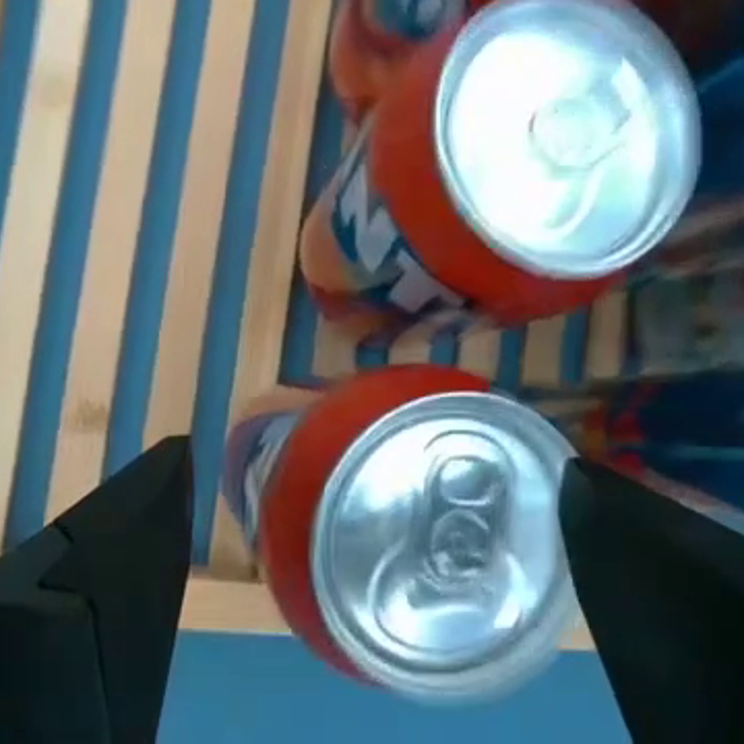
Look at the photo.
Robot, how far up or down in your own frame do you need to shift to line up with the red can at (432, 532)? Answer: Just 0.5cm down.
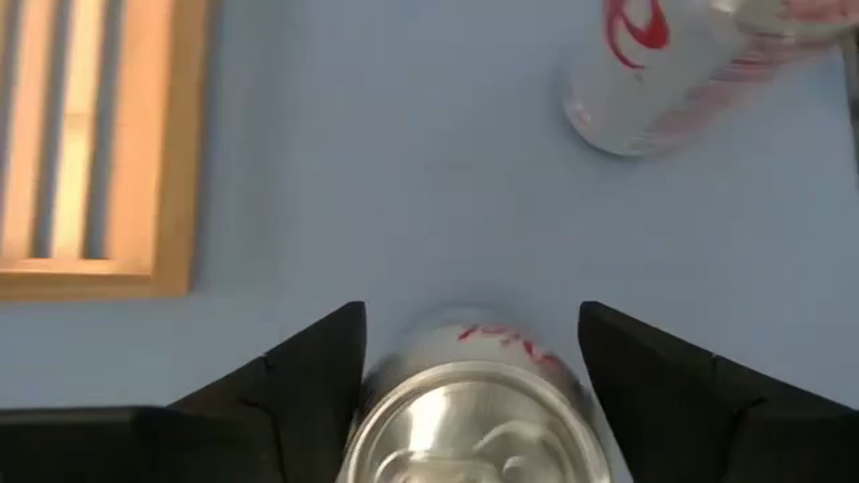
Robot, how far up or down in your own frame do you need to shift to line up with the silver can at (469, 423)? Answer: Just 0.6cm down.
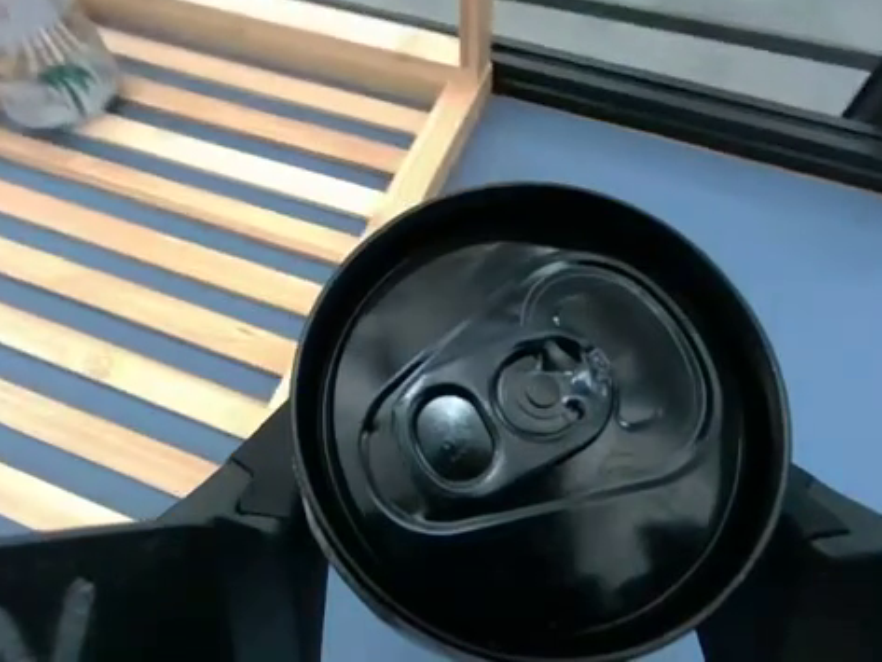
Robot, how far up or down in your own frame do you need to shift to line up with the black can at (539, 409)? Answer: Just 2.1cm up.
